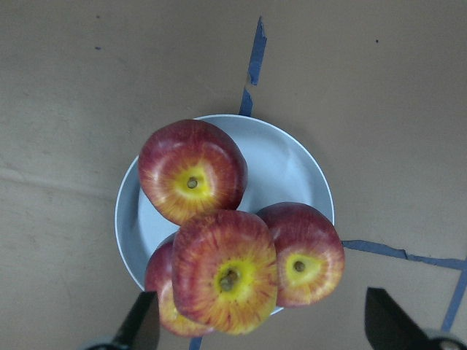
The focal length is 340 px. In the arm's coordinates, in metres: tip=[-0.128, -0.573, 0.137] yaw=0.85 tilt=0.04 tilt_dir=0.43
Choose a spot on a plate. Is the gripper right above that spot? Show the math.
Plate: pixel (284, 174)
Where the gripper would land: (256, 282)
Error right in the picture ~ 0.035 m
Error up in the picture ~ 0.042 m
Picture right, in the arm's axes = (cos(yaw), sin(yaw)) = (cos(0.85), sin(0.85)) = (0.660, 0.751)
Picture up, in the arm's axes = (-sin(yaw), cos(yaw)) = (-0.751, 0.660)
Move = error right * picture right + error up * picture up = 0.035 * (0.660, 0.751) + 0.042 * (-0.751, 0.660) = (-0.008, 0.054) m
Target = tip + move = (-0.128, -0.573) + (-0.008, 0.054) = (-0.136, -0.519) m
Length of the move = sqrt((-0.008)**2 + 0.054**2) = 0.055 m
Lined up (within 0.02 m)? 0.055 >= 0.02, so no
